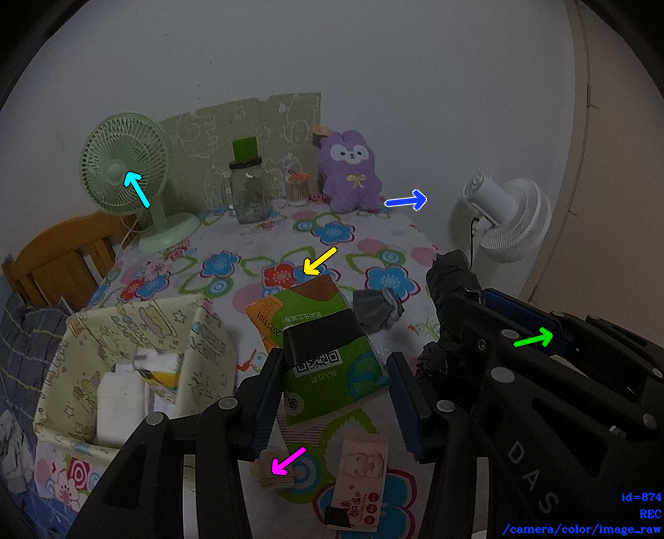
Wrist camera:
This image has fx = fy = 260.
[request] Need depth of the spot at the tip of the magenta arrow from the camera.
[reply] 0.167 m
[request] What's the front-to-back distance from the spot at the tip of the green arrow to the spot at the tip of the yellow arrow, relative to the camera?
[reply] 0.314 m
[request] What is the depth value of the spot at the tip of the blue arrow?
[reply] 0.745 m
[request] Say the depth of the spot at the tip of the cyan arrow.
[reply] 0.318 m
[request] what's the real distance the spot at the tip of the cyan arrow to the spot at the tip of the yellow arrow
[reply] 0.387 m
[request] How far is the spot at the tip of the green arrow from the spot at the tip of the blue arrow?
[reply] 0.756 m
